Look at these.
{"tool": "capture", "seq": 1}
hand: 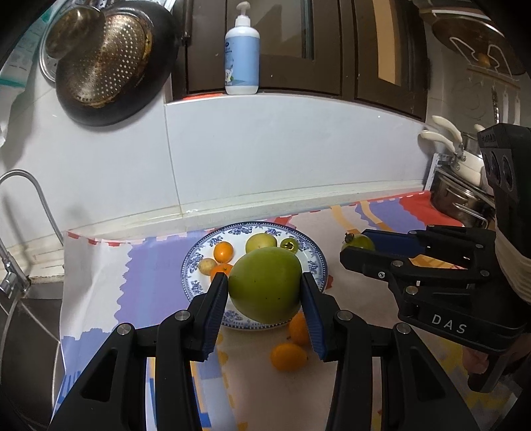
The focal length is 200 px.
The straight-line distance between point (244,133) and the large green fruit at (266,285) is 0.288 meters.
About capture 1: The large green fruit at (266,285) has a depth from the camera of 0.101 meters.
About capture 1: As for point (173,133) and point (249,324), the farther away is point (173,133).
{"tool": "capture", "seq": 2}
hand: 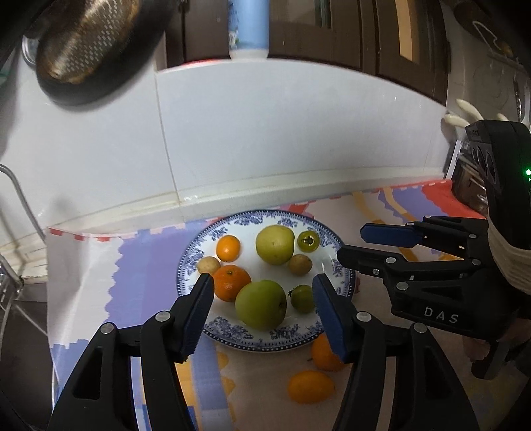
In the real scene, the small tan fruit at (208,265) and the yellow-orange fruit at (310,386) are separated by 0.167 meters, point to point.
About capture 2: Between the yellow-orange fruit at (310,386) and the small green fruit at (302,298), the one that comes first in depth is the yellow-orange fruit.
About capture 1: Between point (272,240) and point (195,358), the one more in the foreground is point (195,358).
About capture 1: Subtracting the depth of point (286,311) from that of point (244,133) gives 0.214 meters.
